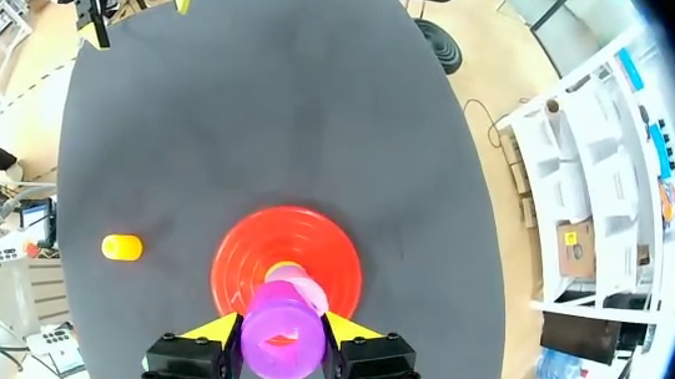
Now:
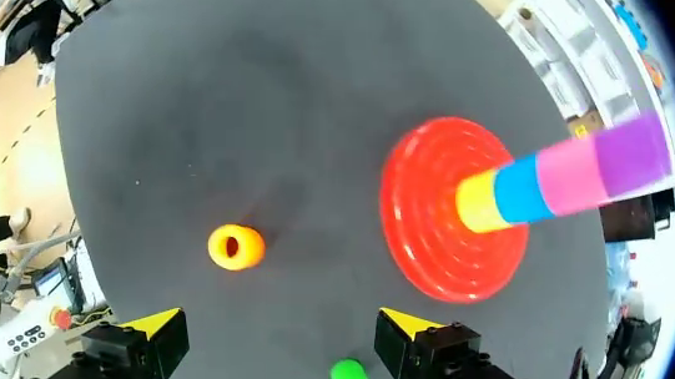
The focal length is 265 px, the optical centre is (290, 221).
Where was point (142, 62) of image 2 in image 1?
[123, 96]
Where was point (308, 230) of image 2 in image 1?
[168, 252]
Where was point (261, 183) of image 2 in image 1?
[153, 214]
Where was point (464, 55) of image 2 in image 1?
[368, 146]
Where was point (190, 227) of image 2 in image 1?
[112, 225]
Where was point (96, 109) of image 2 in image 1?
[88, 120]
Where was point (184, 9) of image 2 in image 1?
[164, 54]
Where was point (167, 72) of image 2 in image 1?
[133, 112]
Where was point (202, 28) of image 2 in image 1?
[166, 80]
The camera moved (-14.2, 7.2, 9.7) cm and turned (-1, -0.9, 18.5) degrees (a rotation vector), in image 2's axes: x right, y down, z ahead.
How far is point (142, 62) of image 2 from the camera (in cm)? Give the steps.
Match in image 1: (123, 96)
Lens distortion: too large to triangulate
Depth by eye ≈ 23.0 cm
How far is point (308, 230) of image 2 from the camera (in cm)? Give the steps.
Match in image 1: (168, 252)
Lens distortion: too large to triangulate
Depth by eye ≈ 20.8 cm
